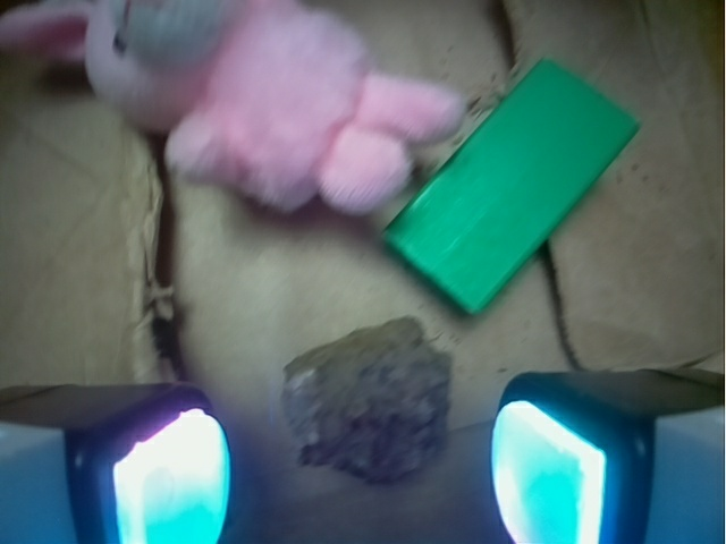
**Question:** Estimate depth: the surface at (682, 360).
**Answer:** 9.6 cm from the camera.

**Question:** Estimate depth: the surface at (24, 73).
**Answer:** 9.9 cm from the camera.

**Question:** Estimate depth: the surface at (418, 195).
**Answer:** 8.8 cm from the camera.

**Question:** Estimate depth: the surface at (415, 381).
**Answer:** 7.4 cm from the camera.

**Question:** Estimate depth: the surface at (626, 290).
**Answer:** 9.7 cm from the camera.

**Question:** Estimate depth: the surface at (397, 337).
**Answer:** 7.9 cm from the camera.

